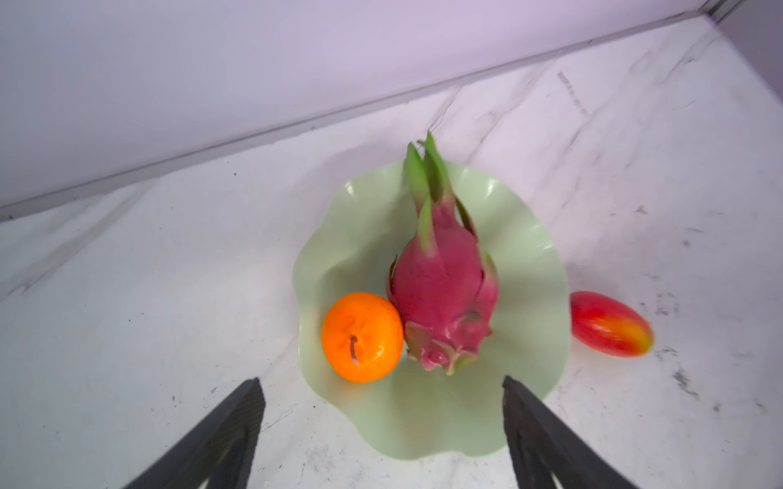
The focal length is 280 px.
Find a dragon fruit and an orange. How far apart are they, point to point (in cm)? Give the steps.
Dragon fruit: pixel (441, 292), depth ≈ 19.7 cm
Orange: pixel (362, 337), depth ≈ 19.4 cm
Difference across the image ≈ 6.3 cm
Depth difference = 19.7 − 19.4 = 0.3 cm
Total distance = √(difference across the image² + depth difference²) = √(6.3² + 0.3²) = 6.3 cm
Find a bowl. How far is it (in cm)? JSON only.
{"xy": [533, 270], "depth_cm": 24.6}
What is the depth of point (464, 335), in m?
0.193
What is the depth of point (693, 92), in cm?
37.4
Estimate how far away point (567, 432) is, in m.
0.070
